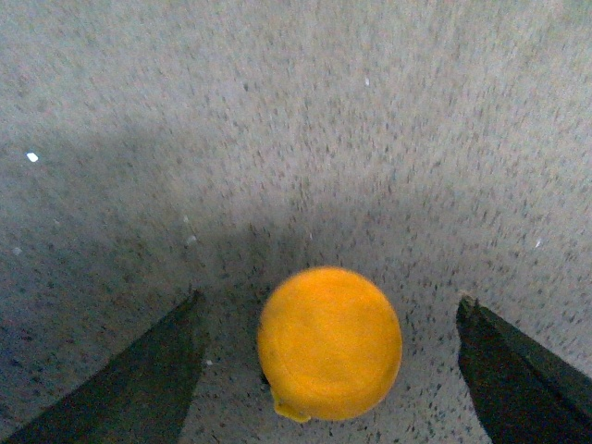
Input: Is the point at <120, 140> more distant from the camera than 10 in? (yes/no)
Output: no
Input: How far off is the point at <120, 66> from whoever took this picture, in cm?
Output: about 21.8 cm
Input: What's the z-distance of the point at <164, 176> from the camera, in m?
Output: about 0.188 m
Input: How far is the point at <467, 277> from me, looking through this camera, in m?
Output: about 0.180 m
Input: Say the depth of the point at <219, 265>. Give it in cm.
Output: about 17.1 cm
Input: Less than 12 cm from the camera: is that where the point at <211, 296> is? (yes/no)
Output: no
